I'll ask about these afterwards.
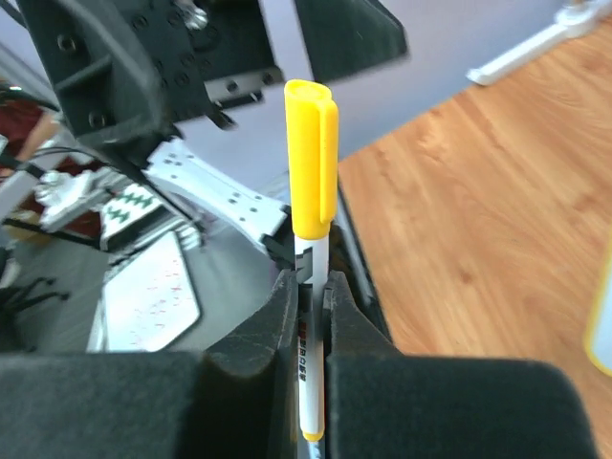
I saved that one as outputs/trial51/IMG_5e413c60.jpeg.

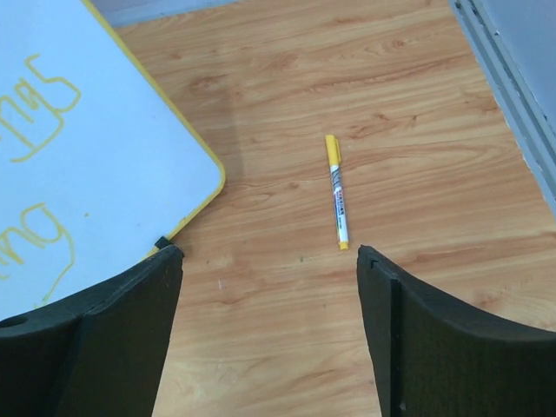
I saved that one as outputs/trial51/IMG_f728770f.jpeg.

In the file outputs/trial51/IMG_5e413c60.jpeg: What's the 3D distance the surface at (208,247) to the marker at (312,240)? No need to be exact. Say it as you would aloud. seven hundred forty-eight millimetres
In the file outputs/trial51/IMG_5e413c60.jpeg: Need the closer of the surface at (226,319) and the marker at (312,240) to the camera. the marker at (312,240)
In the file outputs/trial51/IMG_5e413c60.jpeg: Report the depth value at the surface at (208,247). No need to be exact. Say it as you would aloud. eight hundred thirty-seven millimetres
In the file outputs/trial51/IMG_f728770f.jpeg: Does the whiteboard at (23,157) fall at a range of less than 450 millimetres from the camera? yes
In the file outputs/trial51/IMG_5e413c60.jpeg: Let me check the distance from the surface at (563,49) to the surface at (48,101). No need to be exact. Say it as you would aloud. eight hundred six millimetres
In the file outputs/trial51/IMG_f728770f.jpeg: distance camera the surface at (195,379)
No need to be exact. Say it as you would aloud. three hundred sixty-seven millimetres
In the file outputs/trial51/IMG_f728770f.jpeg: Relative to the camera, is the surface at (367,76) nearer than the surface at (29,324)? no
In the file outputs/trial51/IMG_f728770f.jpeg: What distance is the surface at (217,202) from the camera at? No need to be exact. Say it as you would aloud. four hundred forty millimetres
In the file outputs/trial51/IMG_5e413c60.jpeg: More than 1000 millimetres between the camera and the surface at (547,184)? no
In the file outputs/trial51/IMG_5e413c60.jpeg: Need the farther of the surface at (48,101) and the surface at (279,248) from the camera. the surface at (48,101)
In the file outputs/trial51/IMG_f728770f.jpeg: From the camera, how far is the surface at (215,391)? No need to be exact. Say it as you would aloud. three hundred sixty millimetres
